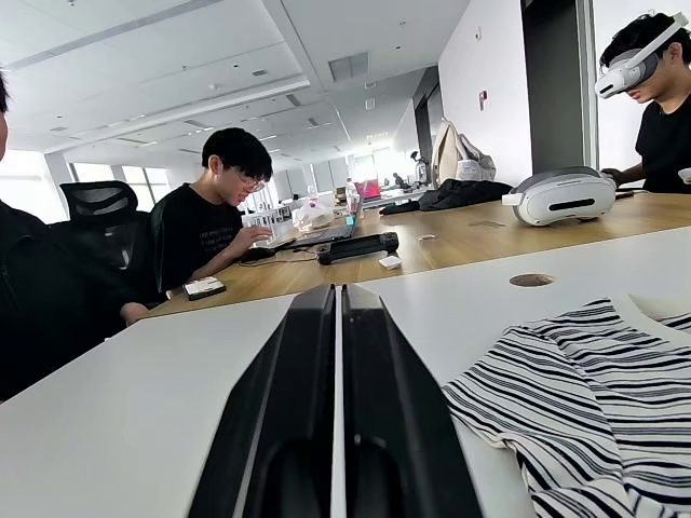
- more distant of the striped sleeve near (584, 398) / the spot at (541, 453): the striped sleeve near (584, 398)
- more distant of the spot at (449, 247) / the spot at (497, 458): the spot at (449, 247)
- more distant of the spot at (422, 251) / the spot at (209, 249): the spot at (209, 249)
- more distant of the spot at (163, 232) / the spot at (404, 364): the spot at (163, 232)
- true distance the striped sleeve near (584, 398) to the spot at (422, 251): 49.6 cm
